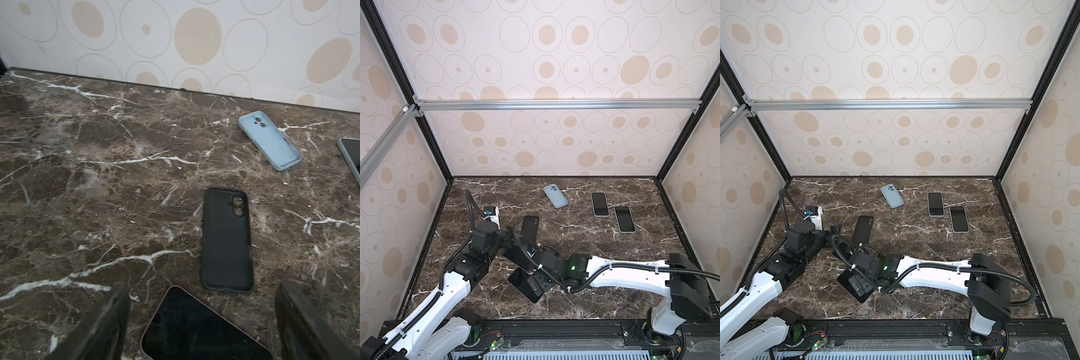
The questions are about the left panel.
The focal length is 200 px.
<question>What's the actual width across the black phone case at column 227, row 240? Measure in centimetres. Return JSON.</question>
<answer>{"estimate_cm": 7.6}</answer>
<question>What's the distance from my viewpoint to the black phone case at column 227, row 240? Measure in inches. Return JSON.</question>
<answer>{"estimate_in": 12.0}</answer>
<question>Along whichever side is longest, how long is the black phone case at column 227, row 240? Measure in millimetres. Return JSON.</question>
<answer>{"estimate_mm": 149}</answer>
